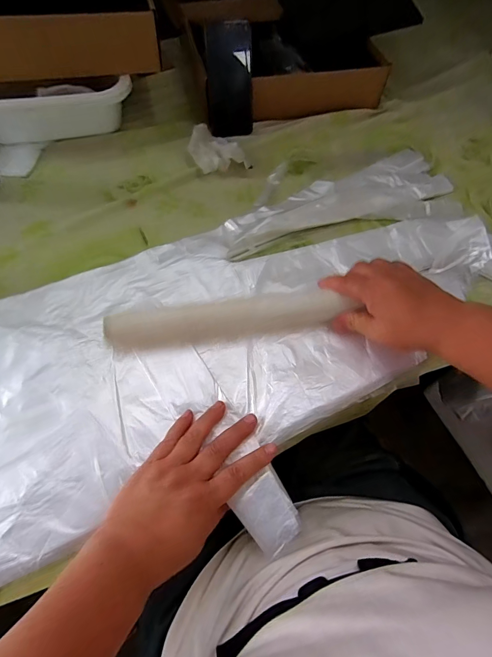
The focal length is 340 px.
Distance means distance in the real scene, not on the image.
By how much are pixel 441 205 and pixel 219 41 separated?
456 millimetres

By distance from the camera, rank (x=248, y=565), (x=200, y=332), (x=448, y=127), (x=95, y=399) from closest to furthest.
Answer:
(x=248, y=565)
(x=95, y=399)
(x=200, y=332)
(x=448, y=127)

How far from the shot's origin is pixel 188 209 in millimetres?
542

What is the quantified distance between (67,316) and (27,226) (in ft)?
0.619

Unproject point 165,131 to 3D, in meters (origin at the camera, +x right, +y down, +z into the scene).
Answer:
(-0.152, -0.372, 0.637)

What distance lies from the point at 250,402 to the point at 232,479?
8.7cm

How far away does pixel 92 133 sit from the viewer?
620 millimetres

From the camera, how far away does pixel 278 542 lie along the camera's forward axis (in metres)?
0.317

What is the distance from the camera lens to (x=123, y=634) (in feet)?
0.830

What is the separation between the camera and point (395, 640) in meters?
0.198

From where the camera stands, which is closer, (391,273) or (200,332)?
(391,273)

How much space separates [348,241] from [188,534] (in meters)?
0.420

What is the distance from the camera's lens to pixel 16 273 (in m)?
0.464

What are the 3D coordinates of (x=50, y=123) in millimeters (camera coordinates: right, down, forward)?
(-340, -355, 587)

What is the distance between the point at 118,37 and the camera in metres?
0.543

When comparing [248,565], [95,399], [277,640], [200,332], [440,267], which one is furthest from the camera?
[440,267]

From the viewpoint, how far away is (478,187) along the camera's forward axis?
23.01 inches

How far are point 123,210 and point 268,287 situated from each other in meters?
0.273

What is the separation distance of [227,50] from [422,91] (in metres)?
0.497

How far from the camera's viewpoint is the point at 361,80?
641mm

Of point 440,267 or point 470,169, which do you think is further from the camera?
point 470,169

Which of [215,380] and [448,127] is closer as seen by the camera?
[215,380]

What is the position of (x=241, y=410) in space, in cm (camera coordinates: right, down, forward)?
(-0.5, 9.3, 38.0)
